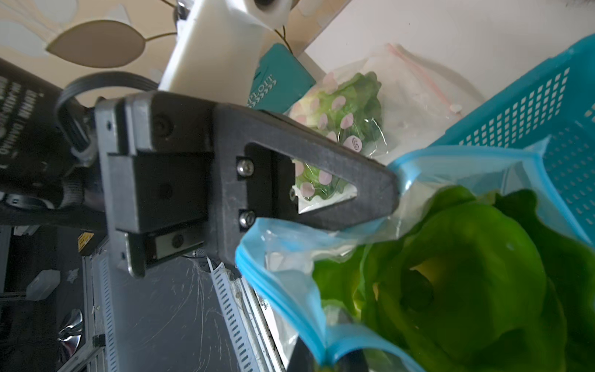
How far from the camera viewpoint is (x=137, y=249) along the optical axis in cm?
10.8

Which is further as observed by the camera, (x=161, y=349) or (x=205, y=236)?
(x=161, y=349)

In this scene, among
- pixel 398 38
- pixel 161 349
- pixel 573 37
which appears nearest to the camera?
pixel 573 37

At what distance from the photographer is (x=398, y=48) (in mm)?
494

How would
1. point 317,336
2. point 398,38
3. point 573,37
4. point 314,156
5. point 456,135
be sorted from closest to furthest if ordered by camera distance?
point 317,336 < point 314,156 < point 456,135 < point 573,37 < point 398,38

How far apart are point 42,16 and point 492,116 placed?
73.6 centimetres

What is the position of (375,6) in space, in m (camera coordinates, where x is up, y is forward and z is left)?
(0.381, 0.555, -0.181)

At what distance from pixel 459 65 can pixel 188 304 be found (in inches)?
28.47

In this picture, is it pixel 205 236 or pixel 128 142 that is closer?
pixel 128 142

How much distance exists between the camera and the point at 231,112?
0.110 meters

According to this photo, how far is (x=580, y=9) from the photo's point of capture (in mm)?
346

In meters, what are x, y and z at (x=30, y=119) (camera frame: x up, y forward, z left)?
(0.031, 0.141, 0.134)

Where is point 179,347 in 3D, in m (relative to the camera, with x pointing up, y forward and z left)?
(-0.334, 0.571, 0.257)

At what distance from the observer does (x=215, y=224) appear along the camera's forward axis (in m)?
0.123

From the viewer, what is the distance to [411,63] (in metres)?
0.452

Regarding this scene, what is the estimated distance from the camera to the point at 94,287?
799mm

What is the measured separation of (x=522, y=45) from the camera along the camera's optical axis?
0.374 metres

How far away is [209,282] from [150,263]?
0.514 m

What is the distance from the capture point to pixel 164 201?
112 millimetres

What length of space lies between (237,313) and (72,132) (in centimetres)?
45.2

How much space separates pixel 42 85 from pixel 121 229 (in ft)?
0.318

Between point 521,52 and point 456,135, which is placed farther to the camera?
point 521,52

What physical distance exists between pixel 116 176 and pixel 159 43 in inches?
23.33
